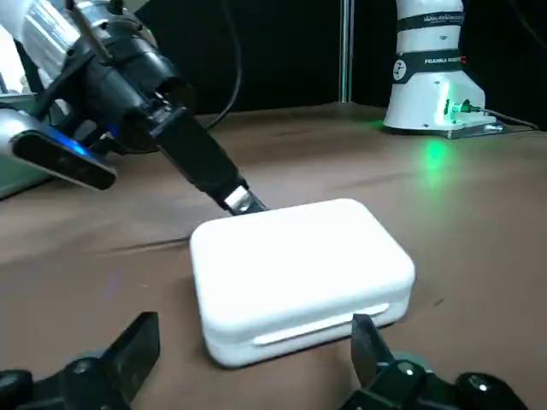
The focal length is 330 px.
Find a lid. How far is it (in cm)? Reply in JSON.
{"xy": [274, 271], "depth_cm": 16.1}
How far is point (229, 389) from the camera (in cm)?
14.5
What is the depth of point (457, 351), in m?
0.158
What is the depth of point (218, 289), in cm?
15.3
